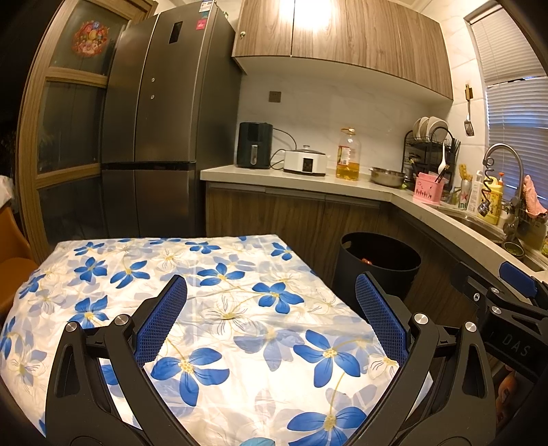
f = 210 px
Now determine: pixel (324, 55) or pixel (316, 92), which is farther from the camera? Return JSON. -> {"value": "pixel (316, 92)"}
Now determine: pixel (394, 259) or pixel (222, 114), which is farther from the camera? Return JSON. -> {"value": "pixel (222, 114)"}
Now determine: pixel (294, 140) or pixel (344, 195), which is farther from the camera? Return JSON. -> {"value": "pixel (294, 140)"}
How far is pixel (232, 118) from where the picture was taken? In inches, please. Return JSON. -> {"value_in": 52.6}
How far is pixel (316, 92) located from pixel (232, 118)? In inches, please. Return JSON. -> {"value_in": 25.3}
